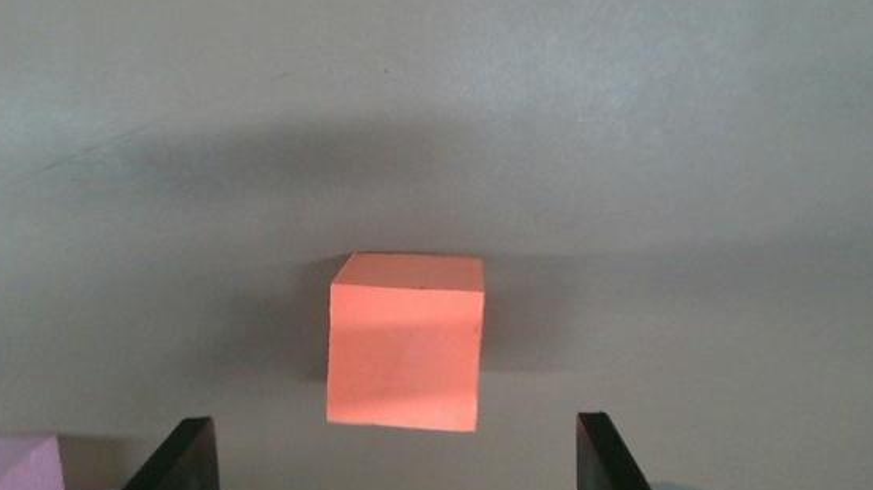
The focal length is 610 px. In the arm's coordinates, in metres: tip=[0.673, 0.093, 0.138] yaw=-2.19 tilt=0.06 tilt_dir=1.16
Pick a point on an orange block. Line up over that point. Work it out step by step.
Orange block: at (405, 312)
Spot straight below the gripper: (422, 321)
Gap right in the image ≈ -0.007 m
Gap up in the image ≈ 0.004 m
Image right, in the arm's axes = (cos(yaw), sin(yaw)) = (cos(-2.19), sin(-2.19)) = (-0.580, -0.814)
Image up, in the arm's axes = (-sin(yaw), cos(yaw)) = (0.814, -0.580)
Move = gap right × image right + gap up × image up = -0.007 × (-0.580, -0.814) + 0.004 × (0.814, -0.580) = (0.007, 0.003) m
Goal = tip + move = (0.673, 0.093) + (0.007, 0.003) = (0.680, 0.096) m
Length of the move = √(0.007² + 0.003²) = 0.008 m
Lined up before moving (within 0.02 m)? 0.008 < 0.02, so yes
